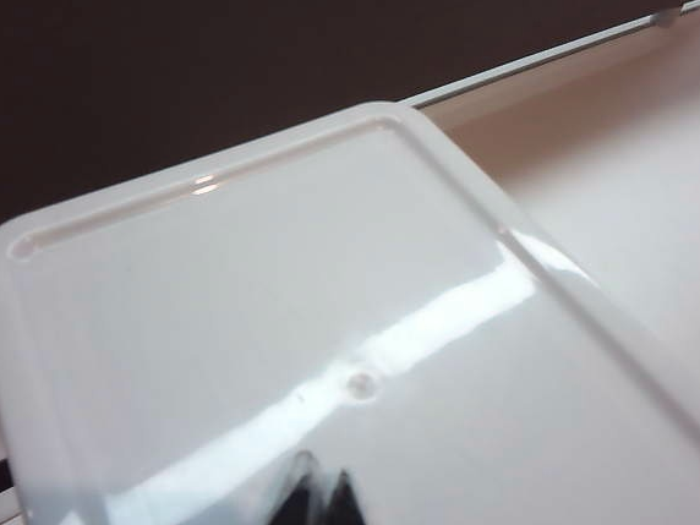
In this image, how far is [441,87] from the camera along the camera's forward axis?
44.2 centimetres

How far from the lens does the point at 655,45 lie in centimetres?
49.7

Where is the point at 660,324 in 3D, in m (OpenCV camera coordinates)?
(0.178, 0.036, 0.311)

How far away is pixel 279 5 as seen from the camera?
11.42 inches

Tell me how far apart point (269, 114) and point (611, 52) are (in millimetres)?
329

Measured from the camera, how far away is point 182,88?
0.977 feet

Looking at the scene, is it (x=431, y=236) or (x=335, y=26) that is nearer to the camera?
(x=431, y=236)

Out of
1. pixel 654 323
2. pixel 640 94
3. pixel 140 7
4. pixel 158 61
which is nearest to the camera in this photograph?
pixel 140 7

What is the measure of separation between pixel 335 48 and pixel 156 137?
0.115 m

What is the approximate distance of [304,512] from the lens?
86 millimetres

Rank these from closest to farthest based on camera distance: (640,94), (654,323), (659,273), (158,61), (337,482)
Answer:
(337,482)
(158,61)
(654,323)
(659,273)
(640,94)

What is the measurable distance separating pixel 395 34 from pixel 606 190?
0.177 m

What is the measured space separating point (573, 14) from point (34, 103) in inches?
14.67

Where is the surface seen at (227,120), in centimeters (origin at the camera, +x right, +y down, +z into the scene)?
(-7.1, -8.2, 32.8)

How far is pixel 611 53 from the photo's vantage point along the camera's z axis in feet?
1.596

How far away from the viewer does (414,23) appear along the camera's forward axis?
1.145 ft

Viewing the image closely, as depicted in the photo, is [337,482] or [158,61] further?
[158,61]

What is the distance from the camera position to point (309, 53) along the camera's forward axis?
12.69 inches

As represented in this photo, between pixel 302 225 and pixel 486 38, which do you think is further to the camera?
pixel 486 38

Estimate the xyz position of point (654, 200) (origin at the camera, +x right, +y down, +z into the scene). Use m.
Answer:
(0.208, -0.043, 0.374)

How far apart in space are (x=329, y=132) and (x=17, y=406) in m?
0.102

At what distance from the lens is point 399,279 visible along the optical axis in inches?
5.16
